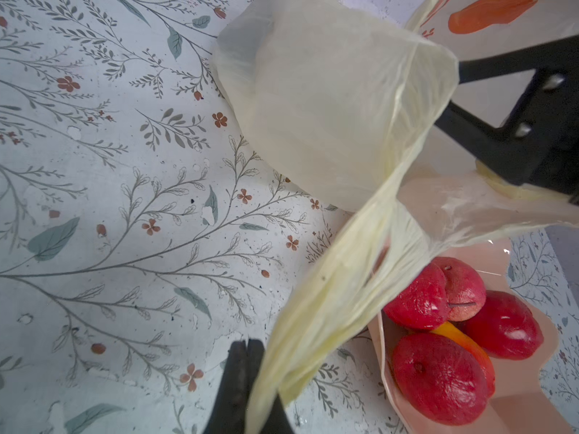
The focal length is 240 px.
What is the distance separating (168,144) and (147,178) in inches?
1.44

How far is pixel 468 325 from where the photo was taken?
277 millimetres

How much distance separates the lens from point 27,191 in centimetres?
13.5

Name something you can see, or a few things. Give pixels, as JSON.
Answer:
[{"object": "plastic bag", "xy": [333, 112]}]

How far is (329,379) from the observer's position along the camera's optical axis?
0.217 m

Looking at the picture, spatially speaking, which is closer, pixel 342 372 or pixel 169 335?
pixel 169 335

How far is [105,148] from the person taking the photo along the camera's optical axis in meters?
0.169

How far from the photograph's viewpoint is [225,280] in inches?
7.56

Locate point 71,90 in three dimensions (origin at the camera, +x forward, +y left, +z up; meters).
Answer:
(0.166, 0.173, 0.094)

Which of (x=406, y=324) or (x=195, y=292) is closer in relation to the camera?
(x=195, y=292)

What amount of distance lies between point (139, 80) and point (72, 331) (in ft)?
0.643

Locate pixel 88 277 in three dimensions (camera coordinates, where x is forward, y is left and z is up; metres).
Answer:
(0.142, 0.133, -0.038)

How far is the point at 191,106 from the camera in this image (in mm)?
223

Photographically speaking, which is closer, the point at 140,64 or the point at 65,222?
the point at 65,222

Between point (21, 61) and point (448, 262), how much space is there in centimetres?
41.1

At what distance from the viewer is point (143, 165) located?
18.1 cm

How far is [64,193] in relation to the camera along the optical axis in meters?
0.147

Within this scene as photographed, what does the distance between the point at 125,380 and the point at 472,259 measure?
1.173ft
